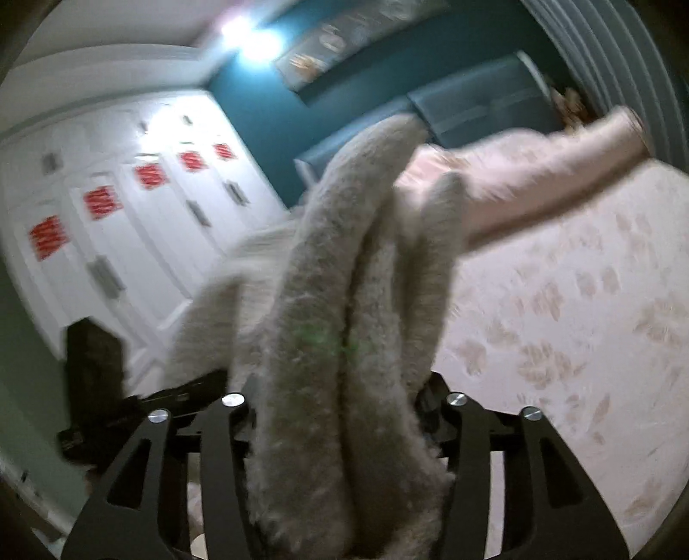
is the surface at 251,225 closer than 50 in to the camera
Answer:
no
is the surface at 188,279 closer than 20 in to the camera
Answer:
no
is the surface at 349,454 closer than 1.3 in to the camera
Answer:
no
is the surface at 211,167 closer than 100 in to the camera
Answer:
yes
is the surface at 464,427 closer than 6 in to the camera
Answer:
yes
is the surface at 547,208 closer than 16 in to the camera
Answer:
no
